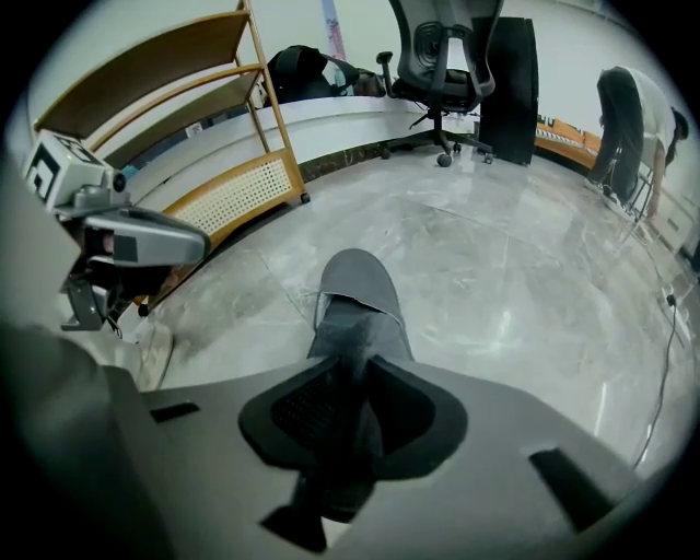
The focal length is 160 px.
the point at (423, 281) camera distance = 24.4 centimetres.
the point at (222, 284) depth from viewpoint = 32.3 centimetres.
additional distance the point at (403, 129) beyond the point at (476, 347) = 83.4 centimetres.
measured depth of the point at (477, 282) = 22.4 centimetres.
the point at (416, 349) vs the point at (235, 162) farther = The point at (235, 162).
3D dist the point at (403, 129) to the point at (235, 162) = 117.7 centimetres.
